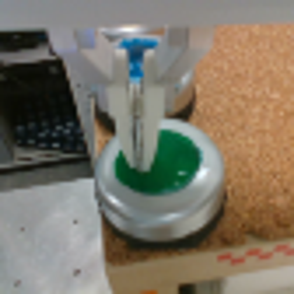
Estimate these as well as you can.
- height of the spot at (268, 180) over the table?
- 0.0 cm.
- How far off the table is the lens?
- 18.4 cm.
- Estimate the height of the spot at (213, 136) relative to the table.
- 0.0 cm.
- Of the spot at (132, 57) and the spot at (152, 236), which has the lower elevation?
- The spot at (152, 236).
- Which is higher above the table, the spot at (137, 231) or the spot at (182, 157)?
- The spot at (182, 157).
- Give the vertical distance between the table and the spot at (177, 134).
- 4.0 cm.
